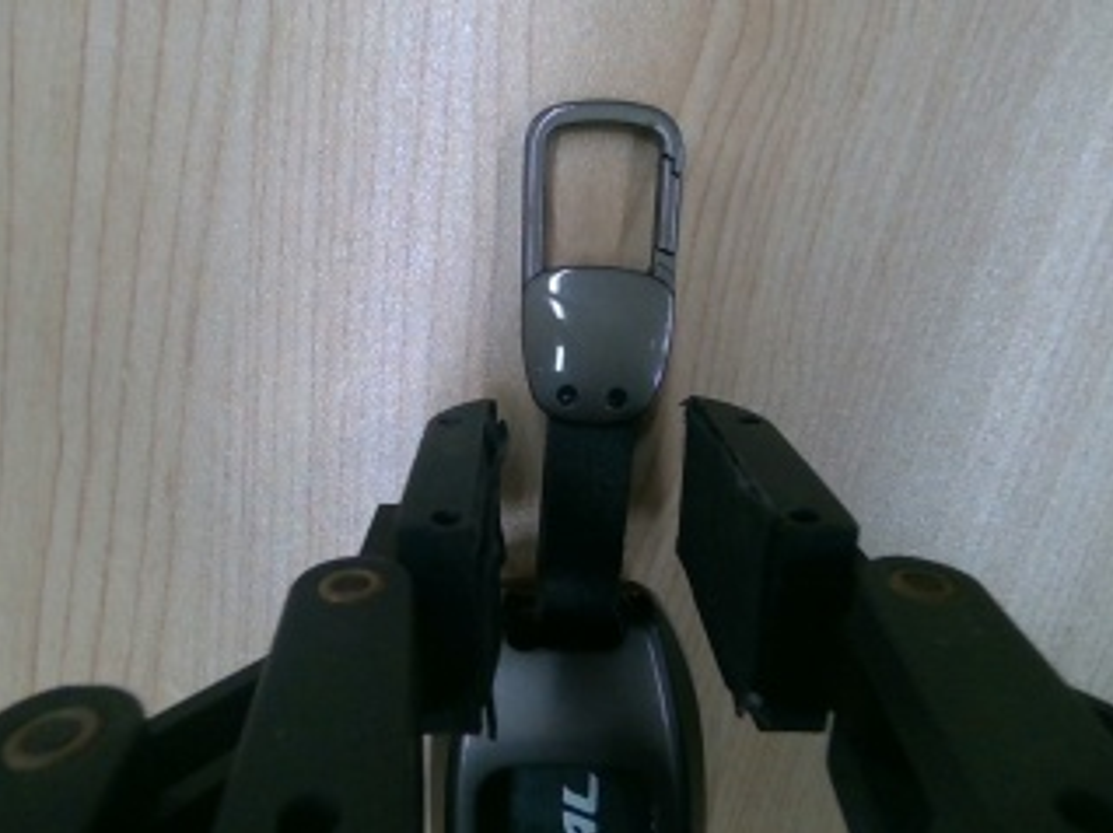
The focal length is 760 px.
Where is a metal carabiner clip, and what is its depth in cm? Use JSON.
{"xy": [600, 323], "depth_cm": 8.8}
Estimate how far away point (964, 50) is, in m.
0.100
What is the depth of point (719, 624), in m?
0.083
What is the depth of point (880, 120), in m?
0.103
